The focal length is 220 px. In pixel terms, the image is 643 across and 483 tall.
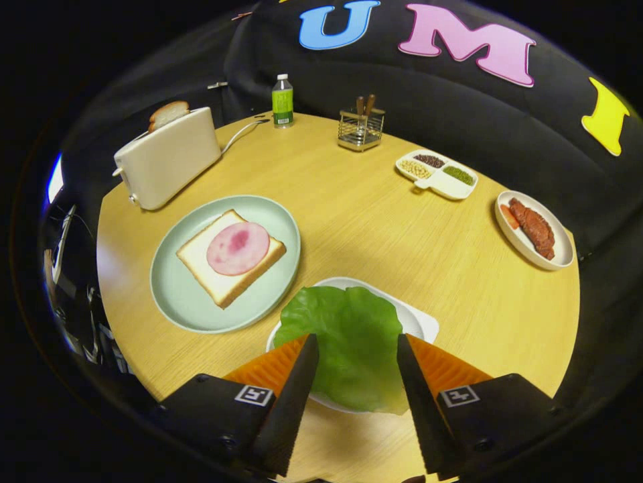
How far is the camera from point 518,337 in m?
0.16

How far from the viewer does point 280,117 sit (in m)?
0.54

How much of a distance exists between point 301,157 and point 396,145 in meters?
0.24

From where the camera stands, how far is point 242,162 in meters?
0.44

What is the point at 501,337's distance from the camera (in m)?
0.17

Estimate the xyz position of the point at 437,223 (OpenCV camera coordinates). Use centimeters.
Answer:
(17.0, -3.3, 29.3)

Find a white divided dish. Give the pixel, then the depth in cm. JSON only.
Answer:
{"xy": [439, 176], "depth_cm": 35.2}

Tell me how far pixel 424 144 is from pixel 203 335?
0.67m

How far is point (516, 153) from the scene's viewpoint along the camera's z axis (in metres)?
0.33

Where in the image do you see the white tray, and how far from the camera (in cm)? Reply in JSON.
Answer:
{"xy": [417, 320], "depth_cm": 18.7}

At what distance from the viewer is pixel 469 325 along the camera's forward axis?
18.7 cm

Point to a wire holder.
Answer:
(361, 129)

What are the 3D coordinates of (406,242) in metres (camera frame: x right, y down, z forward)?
(0.110, 0.001, 0.272)

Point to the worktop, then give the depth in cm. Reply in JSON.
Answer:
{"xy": [398, 235], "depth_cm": 28.1}

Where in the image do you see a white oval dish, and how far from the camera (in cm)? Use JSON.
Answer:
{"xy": [519, 245], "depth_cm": 23.2}

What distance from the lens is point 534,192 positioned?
350 millimetres

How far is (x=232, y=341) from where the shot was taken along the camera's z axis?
19.0 centimetres

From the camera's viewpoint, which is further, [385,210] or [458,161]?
[458,161]

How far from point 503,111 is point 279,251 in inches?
22.76

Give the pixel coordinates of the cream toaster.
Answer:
(165, 164)

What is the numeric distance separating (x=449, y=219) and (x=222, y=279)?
1.062 ft

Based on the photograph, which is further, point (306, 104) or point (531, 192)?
point (306, 104)

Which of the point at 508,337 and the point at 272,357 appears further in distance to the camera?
the point at 508,337
